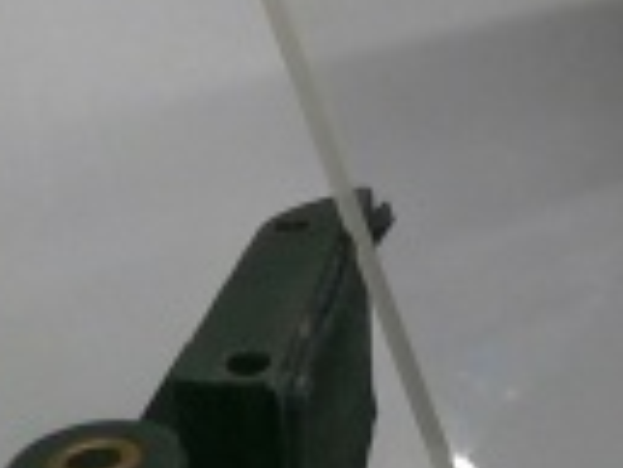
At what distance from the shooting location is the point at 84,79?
0.206m

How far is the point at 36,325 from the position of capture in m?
0.172

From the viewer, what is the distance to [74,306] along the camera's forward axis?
0.573 feet

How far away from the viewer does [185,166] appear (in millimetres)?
196

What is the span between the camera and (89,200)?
0.619 feet

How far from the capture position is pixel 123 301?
17.6cm

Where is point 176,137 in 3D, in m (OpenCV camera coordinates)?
(-0.024, -0.018, 0.200)

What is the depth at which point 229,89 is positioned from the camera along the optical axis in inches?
8.24

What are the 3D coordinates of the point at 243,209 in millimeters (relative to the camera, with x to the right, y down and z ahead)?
(-11, -4, 191)

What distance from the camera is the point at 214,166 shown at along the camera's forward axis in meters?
0.196

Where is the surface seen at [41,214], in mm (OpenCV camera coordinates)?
(-44, -3, 185)

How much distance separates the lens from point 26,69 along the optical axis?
0.207 metres
